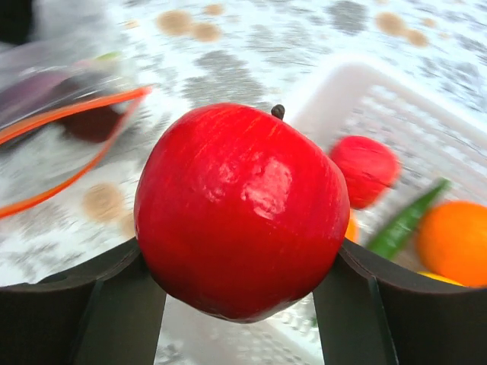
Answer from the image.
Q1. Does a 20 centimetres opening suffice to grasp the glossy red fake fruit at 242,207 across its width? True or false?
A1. true

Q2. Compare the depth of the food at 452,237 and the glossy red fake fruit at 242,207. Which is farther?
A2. the food

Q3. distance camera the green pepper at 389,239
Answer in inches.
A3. 11.0 inches

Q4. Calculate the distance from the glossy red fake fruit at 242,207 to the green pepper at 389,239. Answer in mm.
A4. 245 millimetres

